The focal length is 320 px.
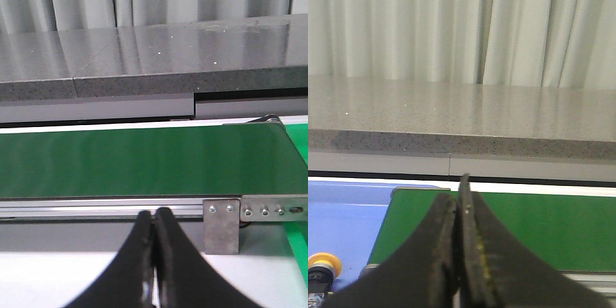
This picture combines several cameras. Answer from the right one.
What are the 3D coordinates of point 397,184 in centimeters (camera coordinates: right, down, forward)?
(-10.5, 4.9, 53.0)

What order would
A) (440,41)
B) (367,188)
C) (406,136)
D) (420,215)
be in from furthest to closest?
1. (440,41)
2. (406,136)
3. (367,188)
4. (420,215)

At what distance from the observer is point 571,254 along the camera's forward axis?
336 mm

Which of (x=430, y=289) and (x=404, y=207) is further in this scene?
(x=404, y=207)

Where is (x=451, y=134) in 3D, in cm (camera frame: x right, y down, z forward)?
(-2.0, -3.7, 59.6)

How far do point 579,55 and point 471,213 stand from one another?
116.8cm

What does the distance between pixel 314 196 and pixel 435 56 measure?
733 mm

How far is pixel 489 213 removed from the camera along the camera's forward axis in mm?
98

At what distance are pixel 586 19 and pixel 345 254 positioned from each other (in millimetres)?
1031

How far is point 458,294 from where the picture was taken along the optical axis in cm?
9.3

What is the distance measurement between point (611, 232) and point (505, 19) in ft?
2.86

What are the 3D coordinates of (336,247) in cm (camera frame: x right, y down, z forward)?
(-16.3, 12.1, 42.6)

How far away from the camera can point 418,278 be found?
0.07m

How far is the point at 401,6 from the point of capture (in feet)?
3.38

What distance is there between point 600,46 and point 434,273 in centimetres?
121.8

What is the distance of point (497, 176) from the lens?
0.63 metres

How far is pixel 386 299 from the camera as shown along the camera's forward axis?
2.37 inches

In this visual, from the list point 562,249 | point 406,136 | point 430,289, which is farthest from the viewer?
point 406,136

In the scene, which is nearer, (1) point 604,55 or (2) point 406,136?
(2) point 406,136

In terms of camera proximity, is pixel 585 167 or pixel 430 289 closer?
pixel 430 289

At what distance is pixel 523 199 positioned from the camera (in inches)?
17.16

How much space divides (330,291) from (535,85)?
987 mm

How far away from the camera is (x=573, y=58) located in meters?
1.14
